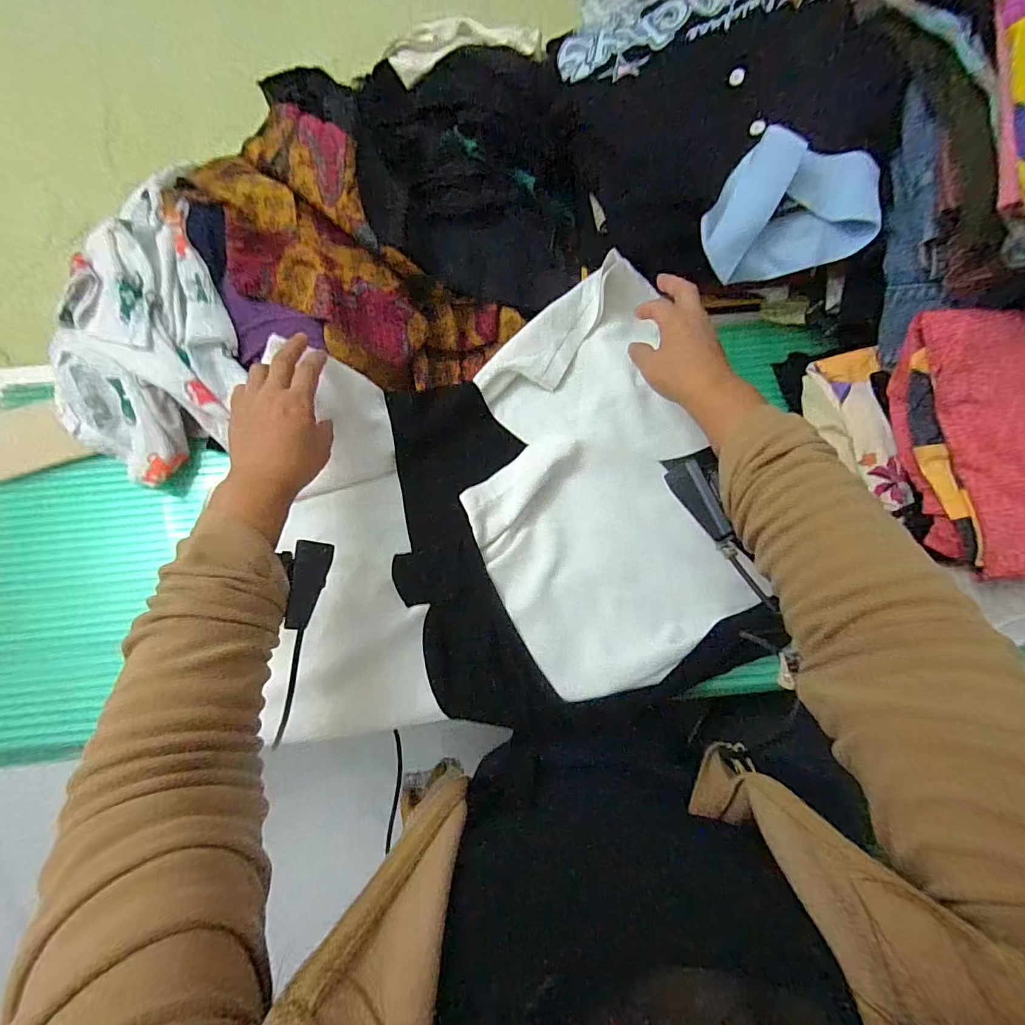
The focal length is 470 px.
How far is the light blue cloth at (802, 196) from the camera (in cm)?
45.9
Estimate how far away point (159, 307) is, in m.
0.447
